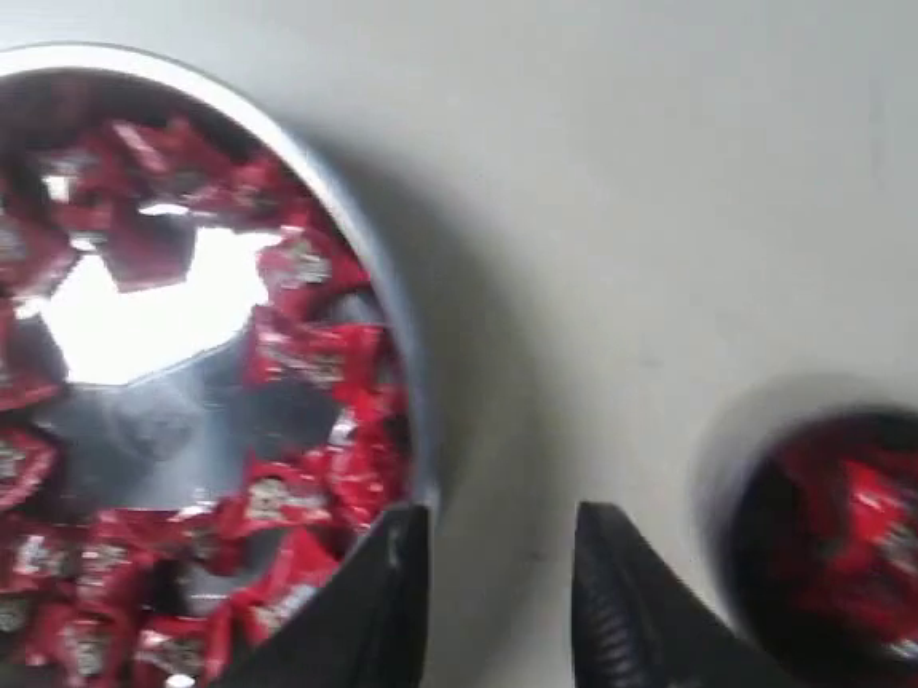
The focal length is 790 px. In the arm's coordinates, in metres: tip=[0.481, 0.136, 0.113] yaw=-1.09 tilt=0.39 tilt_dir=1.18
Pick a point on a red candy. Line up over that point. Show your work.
Red candy: at (304, 567)
Where the gripper would land: (604, 429)
Error right in the picture ≈ -0.093 m
Error up in the picture ≈ -0.047 m
Picture right, in the arm's axes = (cos(yaw), sin(yaw)) = (cos(-1.09), sin(-1.09)) = (0.462, -0.887)
Picture up, in the arm's axes = (-sin(yaw), cos(yaw)) = (0.887, 0.462)
Move = error right × picture right + error up × picture up = -0.093 × (0.462, -0.887) + (-0.047) × (0.887, 0.462) = (-0.085, 0.061) m
Goal = tip + move = (0.481, 0.136) + (-0.085, 0.061) = (0.396, 0.197) m
Length of the move = √((-0.085)² + 0.061²) = 0.105 m
Lined up before the move (within 0.02 m)? 0.105 ≥ 0.02, so no
